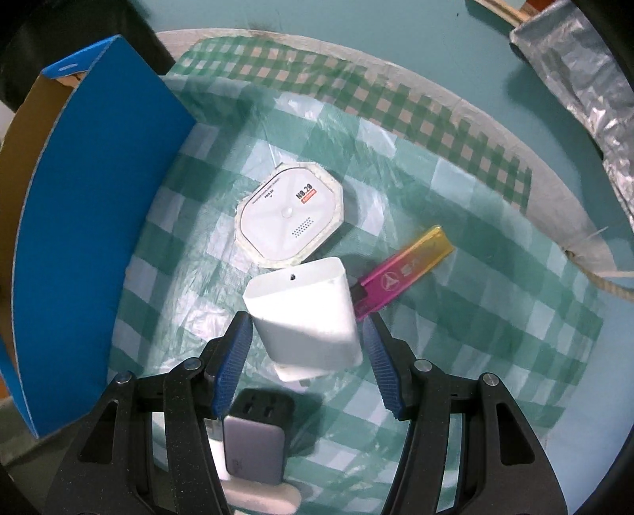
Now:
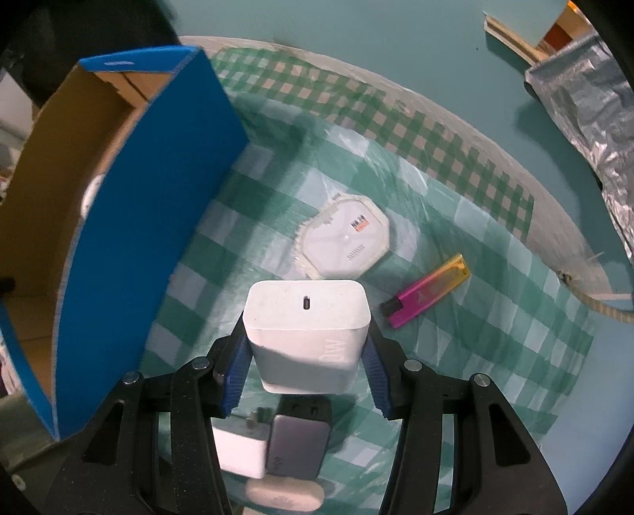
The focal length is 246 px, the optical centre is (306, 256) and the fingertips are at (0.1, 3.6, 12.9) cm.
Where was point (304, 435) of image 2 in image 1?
[256, 438]
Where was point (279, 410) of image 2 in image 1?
[230, 410]
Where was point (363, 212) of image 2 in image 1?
[310, 180]
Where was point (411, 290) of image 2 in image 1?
[381, 270]
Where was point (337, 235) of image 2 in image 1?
[280, 209]
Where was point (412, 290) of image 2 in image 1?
[382, 270]
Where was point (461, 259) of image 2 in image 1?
[441, 231]
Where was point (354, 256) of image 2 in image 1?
[300, 232]
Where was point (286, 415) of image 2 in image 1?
[234, 417]
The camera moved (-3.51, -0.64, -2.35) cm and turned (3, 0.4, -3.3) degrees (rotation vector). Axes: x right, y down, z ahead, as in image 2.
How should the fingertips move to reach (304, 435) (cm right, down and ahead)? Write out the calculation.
Same point in image 1: (256, 438)
Lens distortion: too large to triangulate
Depth by eye ≈ 13.2 cm
Right of the camera ≈ -0.2 cm
Down from the camera ≈ 11.9 cm
From the fingertips = (right, down, depth) - fingertips = (-0.2, 11.9, 13.2) - (0.1, 3.6, 12.9) = (-0.3, 8.3, 0.3) cm
Between the fingers? no
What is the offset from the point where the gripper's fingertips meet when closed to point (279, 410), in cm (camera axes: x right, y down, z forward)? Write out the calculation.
Same point in image 1: (230, 410)
Lens distortion: too large to triangulate
Depth by eye ≈ 14.4 cm
Right of the camera ≈ -1.9 cm
Down from the camera ≈ 10.5 cm
From the fingertips = (right, down, depth) - fingertips = (-1.9, 10.5, 14.4) - (0.1, 3.6, 12.9) = (-2.0, 6.9, 1.5) cm
Between the fingers? no
